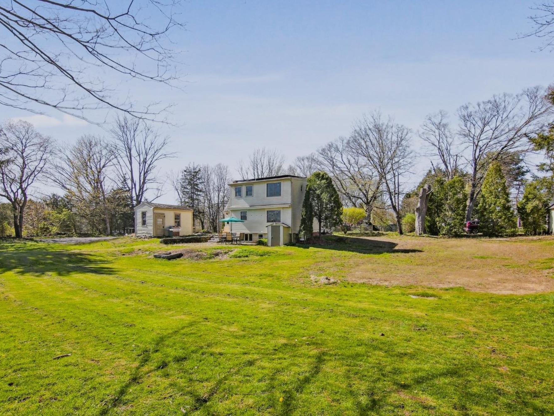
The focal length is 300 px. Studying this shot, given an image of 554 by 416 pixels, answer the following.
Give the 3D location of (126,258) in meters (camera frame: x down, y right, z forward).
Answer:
(2.94, -8.77, 17.79)

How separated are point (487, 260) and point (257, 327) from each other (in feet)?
45.5

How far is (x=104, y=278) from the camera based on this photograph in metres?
10.8

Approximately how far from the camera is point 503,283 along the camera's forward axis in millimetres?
9424

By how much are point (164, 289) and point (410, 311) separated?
22.0 feet

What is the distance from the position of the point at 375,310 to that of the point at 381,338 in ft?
6.18

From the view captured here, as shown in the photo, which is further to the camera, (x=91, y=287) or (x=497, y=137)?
(x=497, y=137)

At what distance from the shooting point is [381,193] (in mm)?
35317

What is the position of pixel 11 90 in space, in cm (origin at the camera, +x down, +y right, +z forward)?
(-145, -327, 380)

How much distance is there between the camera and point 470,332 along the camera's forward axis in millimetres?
5152

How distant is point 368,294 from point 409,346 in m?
4.12

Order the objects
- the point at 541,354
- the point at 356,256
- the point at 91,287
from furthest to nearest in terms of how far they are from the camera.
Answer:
1. the point at 356,256
2. the point at 91,287
3. the point at 541,354

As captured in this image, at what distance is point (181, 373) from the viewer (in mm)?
3681

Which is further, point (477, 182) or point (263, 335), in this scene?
point (477, 182)

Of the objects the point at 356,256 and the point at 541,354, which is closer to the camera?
the point at 541,354

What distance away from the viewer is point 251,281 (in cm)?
1103

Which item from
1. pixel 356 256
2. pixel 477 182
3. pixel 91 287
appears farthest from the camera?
pixel 477 182

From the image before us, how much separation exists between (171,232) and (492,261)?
25430 millimetres

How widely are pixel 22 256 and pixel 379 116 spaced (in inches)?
1289

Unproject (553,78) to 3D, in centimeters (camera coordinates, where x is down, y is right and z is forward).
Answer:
(-701, 1504, 1557)

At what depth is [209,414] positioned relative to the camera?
9.64 ft

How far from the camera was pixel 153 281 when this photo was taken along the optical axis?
10350mm

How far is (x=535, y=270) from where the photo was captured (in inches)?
446
